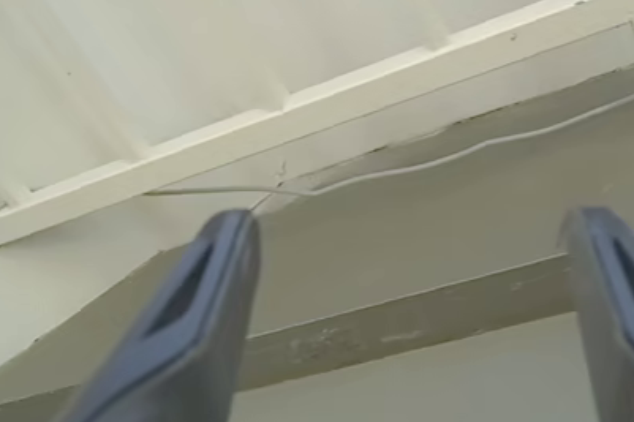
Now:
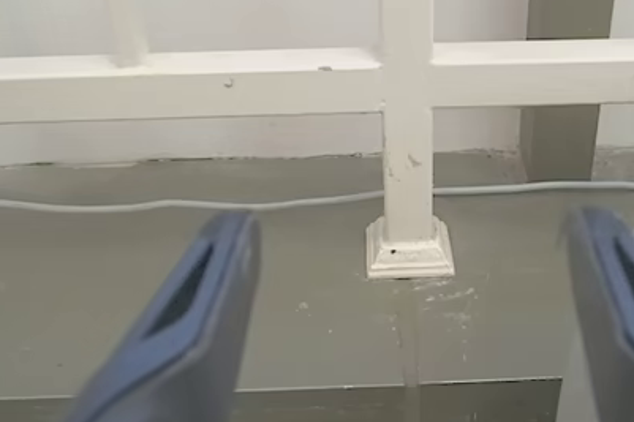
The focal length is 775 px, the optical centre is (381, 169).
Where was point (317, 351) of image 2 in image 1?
[631, 211]
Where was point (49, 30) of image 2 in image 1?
[359, 47]
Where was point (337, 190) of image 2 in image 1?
[611, 98]
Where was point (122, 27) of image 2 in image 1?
[428, 22]
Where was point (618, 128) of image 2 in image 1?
out of view
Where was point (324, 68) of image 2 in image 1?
[578, 3]
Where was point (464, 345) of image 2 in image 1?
out of view
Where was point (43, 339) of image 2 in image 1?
[433, 252]
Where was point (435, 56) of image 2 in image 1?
out of view
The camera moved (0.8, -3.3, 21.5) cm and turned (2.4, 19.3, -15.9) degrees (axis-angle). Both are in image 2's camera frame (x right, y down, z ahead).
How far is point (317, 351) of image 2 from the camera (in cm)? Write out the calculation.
In image 1: (631, 211)
Lens distortion: small
Corrected for the turn = (631, 211) rotated by (-2.4, -19.3, 15.9) degrees = (341, 270)
Parallax in y = 270 - 351 = -81 px
Pixels from centre = 270 - 169 = 101 px
Depth = (focal length · move down - pixels from centre · move ahead) / parallax = (775 · (-3.3) - 101 · 21.5) / (-81) = (-2557.5 - 2171.5) / (-81) = -4729 / (-81) = 58.4 cm
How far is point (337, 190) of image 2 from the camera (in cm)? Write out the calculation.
In image 1: (611, 98)
Lens distortion: small
Corrected for the turn = (611, 98) rotated by (-2.4, -19.3, 15.9) degrees = (352, 160)
Parallax in y = 160 - 190 = -30 px
Pixels from centre = 160 - 169 = -9 px
Depth = (focal length · move down - pixels from centre · move ahead) / parallax = (775 · (-3.3) - (-9) · 21.5) / (-30) = (-2557.5 - (-193.5)) / (-30) = -2364 / (-30) = 78.8 cm
